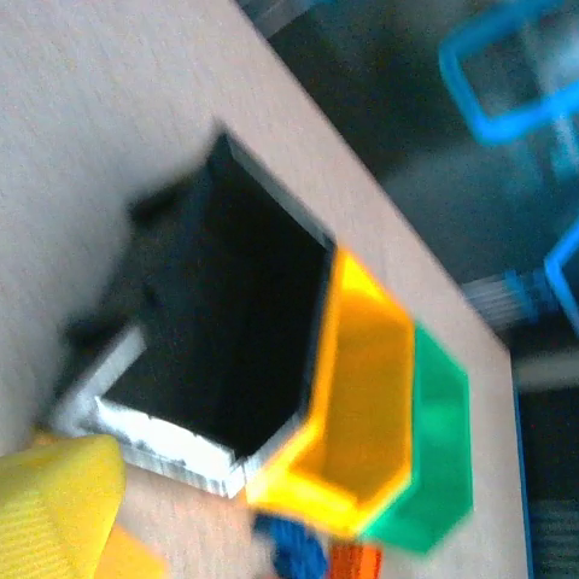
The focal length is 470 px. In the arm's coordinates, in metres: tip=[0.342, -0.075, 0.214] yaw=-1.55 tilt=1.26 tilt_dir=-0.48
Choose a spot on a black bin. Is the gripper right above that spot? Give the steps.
Black bin: pixel (221, 314)
Going straight down, the gripper lands: left of the picture
Gap right in the picture ≈ 0.117 m
Gap up in the picture ≈ 0.136 m
Picture right, in the arm's axes = (cos(yaw), sin(yaw)) = (cos(-1.55), sin(-1.55)) = (0.021, -1.000)
Picture up, in the arm's axes = (-sin(yaw), cos(yaw)) = (1.000, 0.021)
Move = gap right × picture right + gap up × picture up = 0.117 × (0.021, -1.000) + 0.136 × (1.000, 0.021) = (0.138, -0.114) m
Goal = tip + move = (0.342, -0.075) + (0.138, -0.114) = (0.480, -0.189) m
Distance to move = √(0.138² + (-0.114)²) = 0.179 m
Lined up (within 0.02 m)? 0.179 ≥ 0.02, so no
